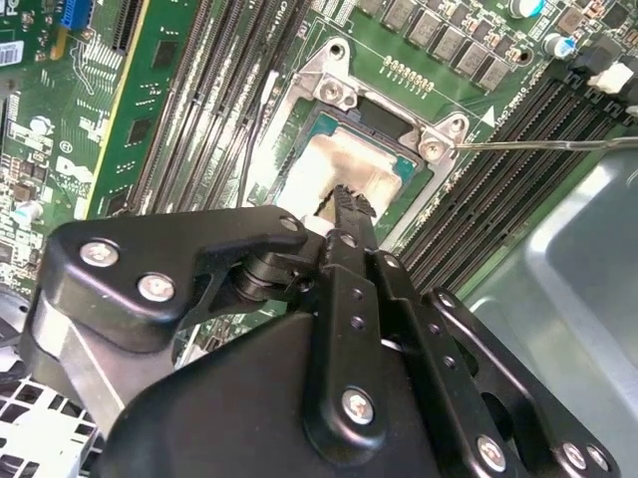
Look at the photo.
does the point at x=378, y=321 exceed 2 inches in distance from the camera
Yes
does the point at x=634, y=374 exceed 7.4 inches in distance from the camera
No
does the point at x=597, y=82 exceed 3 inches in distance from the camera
Yes
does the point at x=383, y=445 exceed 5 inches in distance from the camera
No
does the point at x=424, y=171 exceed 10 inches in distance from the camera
No
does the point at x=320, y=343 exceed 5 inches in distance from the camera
No
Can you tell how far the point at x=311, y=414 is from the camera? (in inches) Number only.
2.4
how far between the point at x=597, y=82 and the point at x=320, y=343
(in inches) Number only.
5.3
